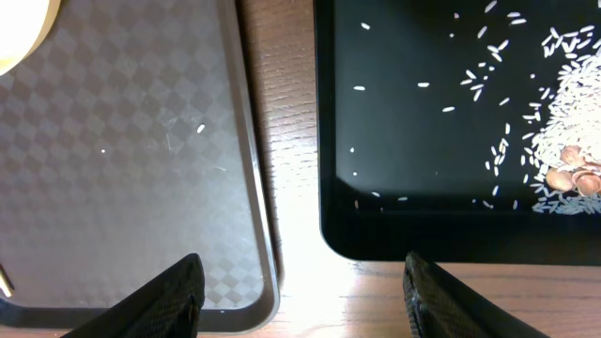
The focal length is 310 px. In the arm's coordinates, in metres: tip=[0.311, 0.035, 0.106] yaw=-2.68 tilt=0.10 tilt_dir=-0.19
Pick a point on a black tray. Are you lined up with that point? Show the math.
Black tray: pixel (420, 155)
Spot straight below the gripper: (312, 154)
Offset right in the picture ≈ 0.070 m
Offset up in the picture ≈ 0.003 m
Picture right, in the arm's axes = (cos(yaw), sin(yaw)) = (cos(-2.68), sin(-2.68)) = (-0.895, -0.445)
Picture up, in the arm's axes = (-sin(yaw), cos(yaw)) = (0.445, -0.895)
Move = offset right · picture right + offset up · picture up = 0.070 · (-0.895, -0.445) + 0.003 · (0.445, -0.895) = (-0.061, -0.034) m
New position = tip + move = (0.311, 0.035) + (-0.061, -0.034) = (0.250, 0.001) m
Distance to move = √((-0.061)² + (-0.034)²) = 0.070 m
Lined up (within 0.02 m)? 0.070 ≥ 0.02, so no
